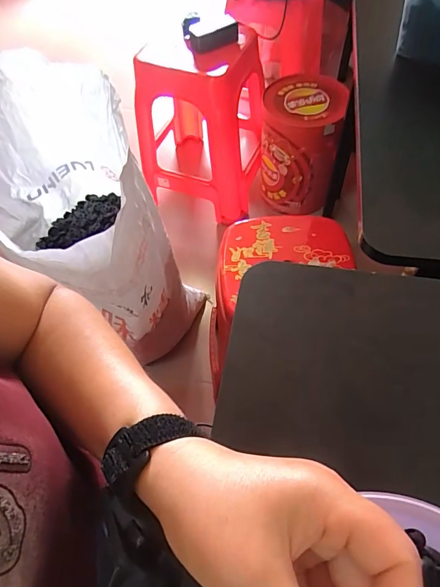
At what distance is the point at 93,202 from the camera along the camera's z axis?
33.87 inches

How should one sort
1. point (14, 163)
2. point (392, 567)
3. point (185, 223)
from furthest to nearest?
point (185, 223) > point (14, 163) > point (392, 567)

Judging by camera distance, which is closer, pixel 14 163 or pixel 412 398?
pixel 412 398

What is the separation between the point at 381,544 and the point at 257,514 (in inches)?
2.04

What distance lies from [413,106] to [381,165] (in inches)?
3.38

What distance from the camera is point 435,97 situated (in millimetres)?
570

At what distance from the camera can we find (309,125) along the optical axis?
1111 mm

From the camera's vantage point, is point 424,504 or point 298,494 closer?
point 298,494

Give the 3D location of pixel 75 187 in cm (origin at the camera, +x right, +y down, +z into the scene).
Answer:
(-31.2, -22.6, 89.7)

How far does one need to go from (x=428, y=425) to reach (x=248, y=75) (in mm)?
1106

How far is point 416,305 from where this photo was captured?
355 millimetres

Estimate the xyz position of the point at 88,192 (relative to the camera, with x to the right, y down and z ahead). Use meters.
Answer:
(-0.286, -0.218, 0.900)

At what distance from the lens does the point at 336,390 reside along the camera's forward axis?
316 millimetres

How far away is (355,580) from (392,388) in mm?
181

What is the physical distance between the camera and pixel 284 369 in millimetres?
323

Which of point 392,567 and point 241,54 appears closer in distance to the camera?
point 392,567

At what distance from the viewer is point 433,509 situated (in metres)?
0.23

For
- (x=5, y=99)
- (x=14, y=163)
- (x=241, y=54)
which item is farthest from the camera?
(x=241, y=54)

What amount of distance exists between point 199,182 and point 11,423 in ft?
3.66

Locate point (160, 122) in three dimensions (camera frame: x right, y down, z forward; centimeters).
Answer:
(-18.3, -52.9, 128.9)

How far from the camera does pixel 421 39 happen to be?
0.56 meters

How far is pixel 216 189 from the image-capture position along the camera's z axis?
1257 mm

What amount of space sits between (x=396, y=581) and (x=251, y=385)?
0.17m
